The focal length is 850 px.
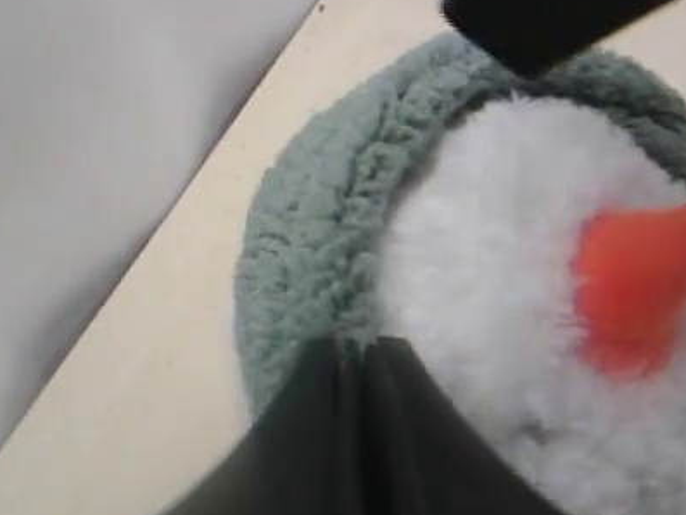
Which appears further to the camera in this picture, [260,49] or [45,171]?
[260,49]

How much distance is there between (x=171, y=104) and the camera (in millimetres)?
452

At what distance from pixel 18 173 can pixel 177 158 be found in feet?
0.346

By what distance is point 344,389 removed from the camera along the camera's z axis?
3.95 inches

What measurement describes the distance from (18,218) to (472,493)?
33.6 centimetres

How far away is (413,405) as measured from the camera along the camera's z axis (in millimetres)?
96

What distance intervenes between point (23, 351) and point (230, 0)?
0.225 meters

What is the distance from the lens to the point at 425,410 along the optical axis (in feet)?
0.310

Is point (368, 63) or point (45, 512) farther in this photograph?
point (368, 63)

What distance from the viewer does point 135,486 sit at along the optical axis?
0.348 metres

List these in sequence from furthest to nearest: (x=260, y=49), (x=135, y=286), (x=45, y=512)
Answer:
(x=260, y=49), (x=135, y=286), (x=45, y=512)

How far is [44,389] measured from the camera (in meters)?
0.403

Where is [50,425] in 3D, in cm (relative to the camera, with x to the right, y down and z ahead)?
(-12.6, 7.3, 38.0)

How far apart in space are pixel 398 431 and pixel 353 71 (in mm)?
420

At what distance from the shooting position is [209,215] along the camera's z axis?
0.441m

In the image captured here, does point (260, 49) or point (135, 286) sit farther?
point (260, 49)

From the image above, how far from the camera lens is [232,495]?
0.077 m

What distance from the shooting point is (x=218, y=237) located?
0.428m

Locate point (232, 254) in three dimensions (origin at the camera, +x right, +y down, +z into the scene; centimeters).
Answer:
(-5.4, -0.1, 41.6)

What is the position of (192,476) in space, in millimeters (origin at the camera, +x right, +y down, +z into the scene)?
(-59, 86, 343)

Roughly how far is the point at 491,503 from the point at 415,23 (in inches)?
18.20

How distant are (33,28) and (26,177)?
0.064 meters

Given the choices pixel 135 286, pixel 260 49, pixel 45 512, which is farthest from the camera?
pixel 260 49
